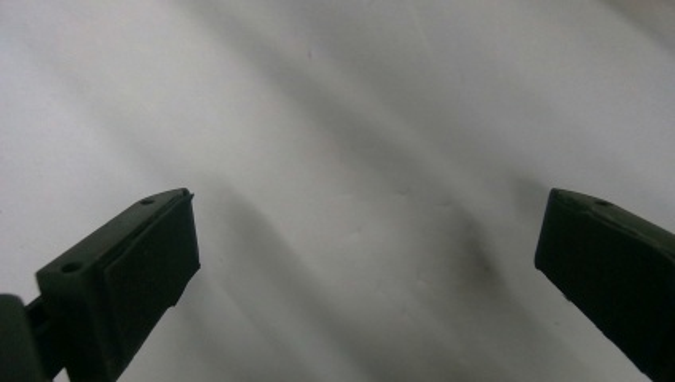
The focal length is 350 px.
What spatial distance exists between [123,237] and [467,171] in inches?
3.84

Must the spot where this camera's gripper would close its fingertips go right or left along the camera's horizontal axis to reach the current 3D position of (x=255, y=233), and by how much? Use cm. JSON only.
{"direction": "left", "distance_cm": 3.5}

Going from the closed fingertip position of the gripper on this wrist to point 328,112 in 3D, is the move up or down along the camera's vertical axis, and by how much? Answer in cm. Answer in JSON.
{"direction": "up", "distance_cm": 3.3}

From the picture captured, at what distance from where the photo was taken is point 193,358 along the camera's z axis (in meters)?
0.103

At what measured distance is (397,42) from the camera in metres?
0.121

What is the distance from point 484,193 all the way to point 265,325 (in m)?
0.081

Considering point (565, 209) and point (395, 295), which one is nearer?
point (565, 209)

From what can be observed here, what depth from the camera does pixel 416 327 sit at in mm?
106

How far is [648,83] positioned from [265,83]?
0.133m

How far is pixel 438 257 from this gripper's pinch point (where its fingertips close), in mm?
28

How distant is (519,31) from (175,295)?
137 mm

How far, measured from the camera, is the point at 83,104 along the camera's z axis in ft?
0.378

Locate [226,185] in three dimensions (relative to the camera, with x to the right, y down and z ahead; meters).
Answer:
(-0.035, -0.002, 0.112)

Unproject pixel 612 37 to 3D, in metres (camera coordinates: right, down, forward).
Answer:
(0.098, -0.055, 0.123)

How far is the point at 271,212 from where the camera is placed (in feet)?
0.363

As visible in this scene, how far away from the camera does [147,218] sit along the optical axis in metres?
0.069

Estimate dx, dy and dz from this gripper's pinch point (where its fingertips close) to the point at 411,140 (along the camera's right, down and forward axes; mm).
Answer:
(16, -23, 3)

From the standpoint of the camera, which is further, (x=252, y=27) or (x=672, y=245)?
(x=252, y=27)

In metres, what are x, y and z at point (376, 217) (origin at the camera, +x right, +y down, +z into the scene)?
(0.013, 0.008, 0.111)

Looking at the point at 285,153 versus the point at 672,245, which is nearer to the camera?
the point at 672,245

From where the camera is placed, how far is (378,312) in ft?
0.348

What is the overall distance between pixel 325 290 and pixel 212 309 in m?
0.035

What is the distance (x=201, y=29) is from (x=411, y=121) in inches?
3.14

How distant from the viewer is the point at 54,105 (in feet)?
0.377

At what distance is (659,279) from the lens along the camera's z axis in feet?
0.195
